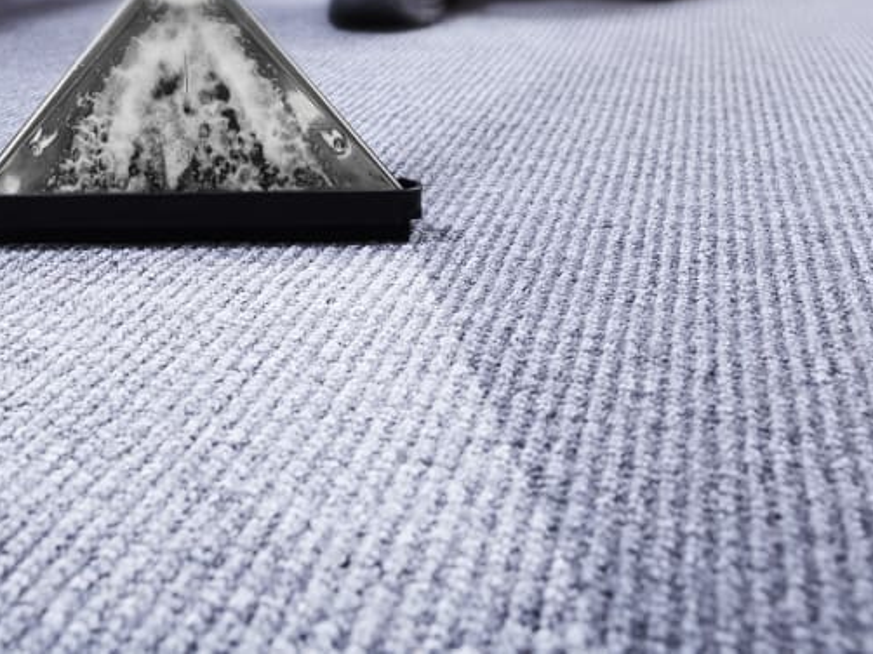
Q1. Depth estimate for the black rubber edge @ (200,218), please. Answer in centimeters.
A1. 99.9

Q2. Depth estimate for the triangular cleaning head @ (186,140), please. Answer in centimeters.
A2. 100.6

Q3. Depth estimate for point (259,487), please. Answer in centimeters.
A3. 79.1

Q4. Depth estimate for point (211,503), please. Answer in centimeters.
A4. 78.3

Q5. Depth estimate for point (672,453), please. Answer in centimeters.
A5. 81.0

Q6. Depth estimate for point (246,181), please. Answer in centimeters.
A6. 100.5

